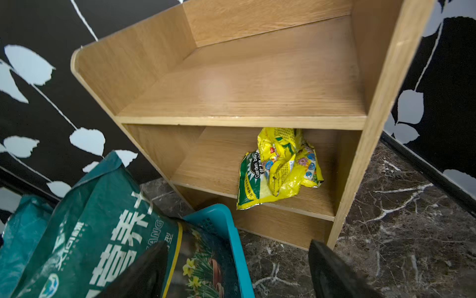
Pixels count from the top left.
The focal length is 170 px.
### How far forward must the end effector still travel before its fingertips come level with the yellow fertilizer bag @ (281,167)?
about 12.7 centimeters

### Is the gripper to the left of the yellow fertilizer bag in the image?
yes

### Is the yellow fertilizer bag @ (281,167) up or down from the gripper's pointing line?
down

